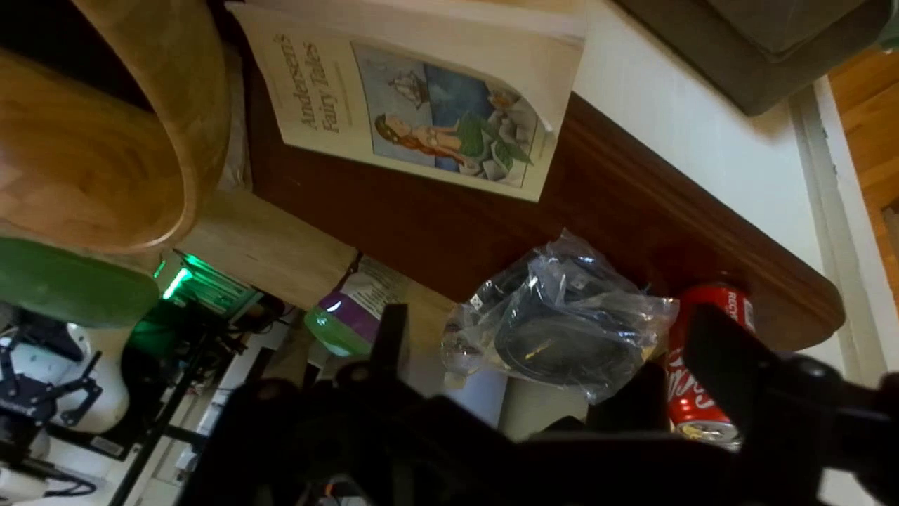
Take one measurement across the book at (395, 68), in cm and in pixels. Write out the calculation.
Physical size: about 20.0 cm
Edges: (246, 36), (565, 106)
Size in the image = sqrt((565 - 246)^2 + (106 - 36)^2) = 327 px
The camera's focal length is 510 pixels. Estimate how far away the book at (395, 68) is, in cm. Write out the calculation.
Distance from the camera = focal length * physical size / size in the image = 510 * 20.0 / 327 = 31.2 cm
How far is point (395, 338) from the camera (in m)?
0.134
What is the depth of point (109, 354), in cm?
103.2
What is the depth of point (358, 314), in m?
0.639
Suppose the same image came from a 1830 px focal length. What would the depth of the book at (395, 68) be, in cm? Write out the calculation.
Distance from the camera = focal length * physical size / size in the image = 1830 * 20.0 / 327 = 111.9 cm
